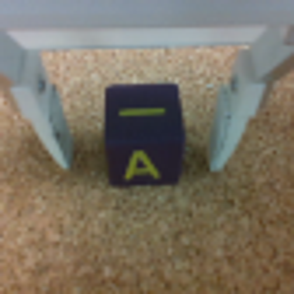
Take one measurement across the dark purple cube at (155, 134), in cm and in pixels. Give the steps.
Physical size ≈ 3.4 cm
Edge pixels: (106, 134), (183, 134)
Size in pixels = 183 - 106 = 77 px
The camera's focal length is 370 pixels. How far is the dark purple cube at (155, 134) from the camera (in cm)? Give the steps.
Distance = focal length * physical size / size in pixels = 370 * 3.4 / 77 = 16.3 cm
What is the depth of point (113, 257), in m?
0.161
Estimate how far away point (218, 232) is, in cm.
16.8
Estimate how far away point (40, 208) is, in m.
0.174
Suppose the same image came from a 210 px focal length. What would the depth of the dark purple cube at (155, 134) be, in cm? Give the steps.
Distance = focal length * physical size / size in pixels = 210 * 3.4 / 77 = 9.3 cm
